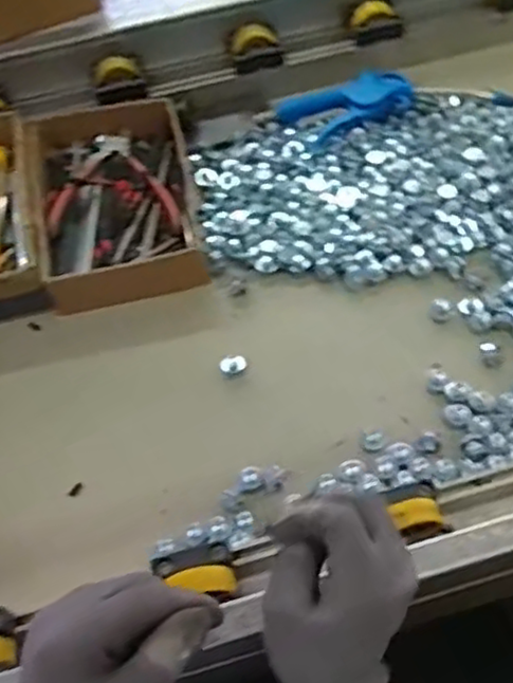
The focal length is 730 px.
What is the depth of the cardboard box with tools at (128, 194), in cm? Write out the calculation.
Edges: (96, 107), (133, 301)
Real size across the line of sight ≈ 19.4 cm
Apparent size = √((133 - 96)² + (301 - 107)²) = 197 px
Distance = focal length × real size / apparent size = 730 × 19.4 / 197 = 71.9 cm
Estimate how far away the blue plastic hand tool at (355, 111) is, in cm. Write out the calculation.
Edges: (278, 123), (410, 82)
Real size across the line of sight ≈ 14.4 cm
Apparent size = √((410 - 278)² + (123 - 82)²) = 138 px
Distance = focal length × real size / apparent size = 730 × 14.4 / 138 = 76.2 cm
